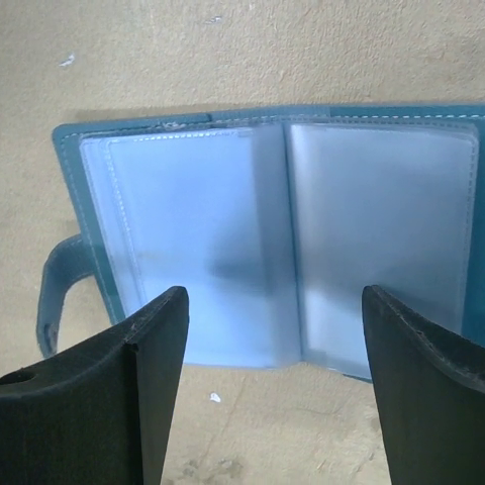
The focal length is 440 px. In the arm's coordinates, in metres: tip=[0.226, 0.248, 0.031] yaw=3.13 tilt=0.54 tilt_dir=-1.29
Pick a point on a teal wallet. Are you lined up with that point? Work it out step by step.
Teal wallet: at (272, 207)
Going straight down, the gripper lands at: (281, 276)
Gap right in the image ~ -0.003 m
Gap up in the image ~ 0.026 m
Image right, in the arm's axes = (cos(yaw), sin(yaw)) = (cos(3.13), sin(3.13)) = (-1.000, 0.012)
Image up, in the arm's axes = (-sin(yaw), cos(yaw)) = (-0.012, -1.000)
Move = gap right * image right + gap up * image up = -0.003 * (-1.000, 0.012) + 0.026 * (-0.012, -1.000) = (0.003, -0.026) m
Goal = tip + move = (0.226, 0.248) + (0.003, -0.026) = (0.229, 0.222) m
Length of the move = sqrt(0.003**2 + (-0.026)**2) = 0.026 m
Lined up (within 0.02 m)? 0.026 >= 0.02, so no
